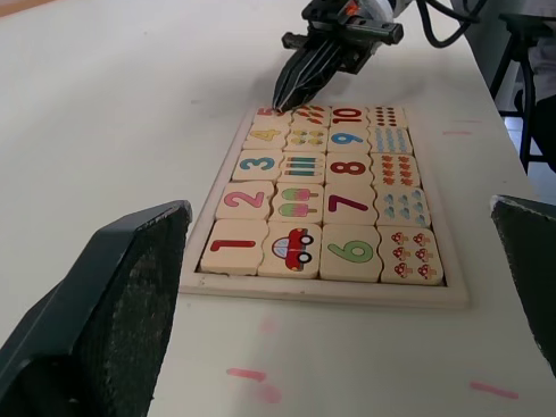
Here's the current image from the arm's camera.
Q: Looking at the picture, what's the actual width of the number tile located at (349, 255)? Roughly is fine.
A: 1 inch wide.
